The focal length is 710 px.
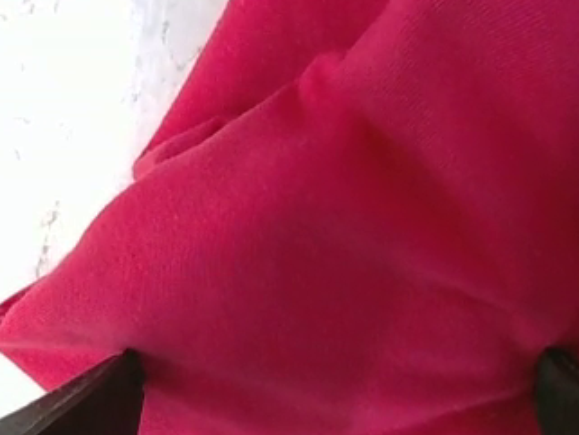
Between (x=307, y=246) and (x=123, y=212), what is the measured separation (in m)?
0.036

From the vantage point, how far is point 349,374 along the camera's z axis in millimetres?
126

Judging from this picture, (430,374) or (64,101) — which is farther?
(64,101)

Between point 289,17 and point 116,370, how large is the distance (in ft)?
0.244

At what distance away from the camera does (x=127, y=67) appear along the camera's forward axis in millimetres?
151

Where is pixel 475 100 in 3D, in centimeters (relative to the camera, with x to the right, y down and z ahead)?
(3.0, -1.9, 11.3)

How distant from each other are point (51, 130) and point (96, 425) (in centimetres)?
6.7

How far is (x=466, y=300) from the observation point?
0.122 meters

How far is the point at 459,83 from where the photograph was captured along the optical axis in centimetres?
11.4

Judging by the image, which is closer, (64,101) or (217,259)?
(217,259)

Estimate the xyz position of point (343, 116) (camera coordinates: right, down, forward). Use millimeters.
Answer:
(9, -17, 121)

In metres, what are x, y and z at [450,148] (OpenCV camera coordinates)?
(0.026, -0.011, 0.115)

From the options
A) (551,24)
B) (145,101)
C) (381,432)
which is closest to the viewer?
(551,24)

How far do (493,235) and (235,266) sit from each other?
45 millimetres

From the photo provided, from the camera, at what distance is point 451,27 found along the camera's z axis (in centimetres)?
11.2

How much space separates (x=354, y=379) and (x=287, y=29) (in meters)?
0.065

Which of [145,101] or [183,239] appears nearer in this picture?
[183,239]

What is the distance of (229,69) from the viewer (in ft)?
0.442

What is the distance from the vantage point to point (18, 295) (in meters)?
0.170

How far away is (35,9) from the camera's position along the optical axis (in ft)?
0.497

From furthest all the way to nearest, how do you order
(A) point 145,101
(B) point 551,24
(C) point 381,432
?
(A) point 145,101
(C) point 381,432
(B) point 551,24

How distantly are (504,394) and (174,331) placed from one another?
0.063m

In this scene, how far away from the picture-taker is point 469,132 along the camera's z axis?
0.114 metres
